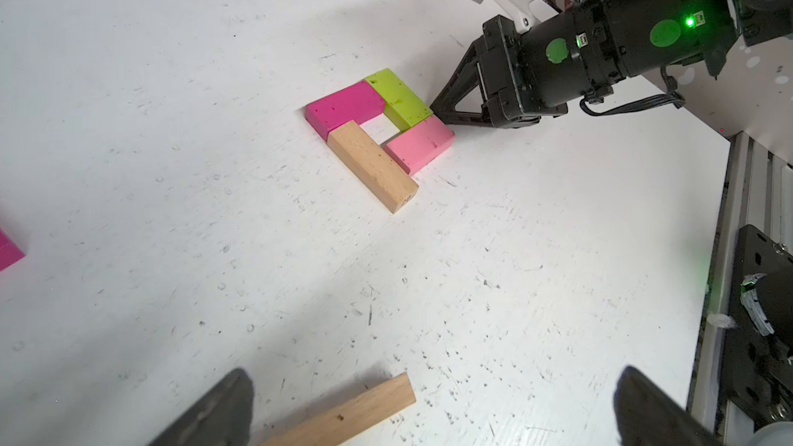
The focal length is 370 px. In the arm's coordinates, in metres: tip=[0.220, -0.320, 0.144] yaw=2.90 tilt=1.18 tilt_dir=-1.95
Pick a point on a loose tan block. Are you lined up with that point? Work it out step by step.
Loose tan block: pixel (334, 428)
Where the gripper would land, going straight down: (359, 435)
Offset right in the picture ≈ -0.012 m
Offset up in the picture ≈ 0.002 m
Picture right, in the arm's axes = (cos(yaw), sin(yaw)) = (cos(2.90), sin(2.90)) = (-0.971, 0.239)
Picture up, in the arm's axes = (-sin(yaw), cos(yaw)) = (-0.239, -0.971)
Move = offset right × picture right + offset up × picture up = -0.012 × (-0.971, 0.239) + 0.002 × (-0.239, -0.971) = (0.011, -0.005) m
New position = tip + move = (0.220, -0.320) + (0.011, -0.005) = (0.231, -0.325) m
Length of the move = √(0.011² + (-0.005)²) = 0.012 m
Lined up (within 0.02 m)? 0.012 < 0.02, so yes
